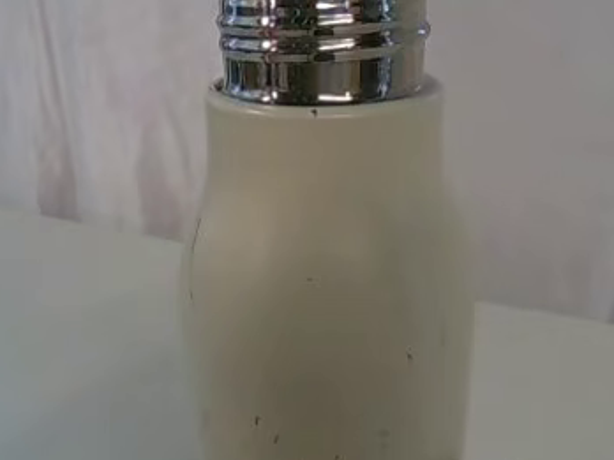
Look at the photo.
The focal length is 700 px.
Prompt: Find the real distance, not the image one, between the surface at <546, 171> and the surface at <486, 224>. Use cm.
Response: 5.8 cm

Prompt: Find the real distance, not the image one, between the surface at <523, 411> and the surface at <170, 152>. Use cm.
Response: 38.8 cm

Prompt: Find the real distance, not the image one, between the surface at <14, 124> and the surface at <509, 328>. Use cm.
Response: 52.1 cm

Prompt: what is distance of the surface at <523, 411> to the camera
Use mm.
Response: 371 mm

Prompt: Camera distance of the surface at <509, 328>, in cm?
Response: 45.8 cm

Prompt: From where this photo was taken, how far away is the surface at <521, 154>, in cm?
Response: 48.0 cm

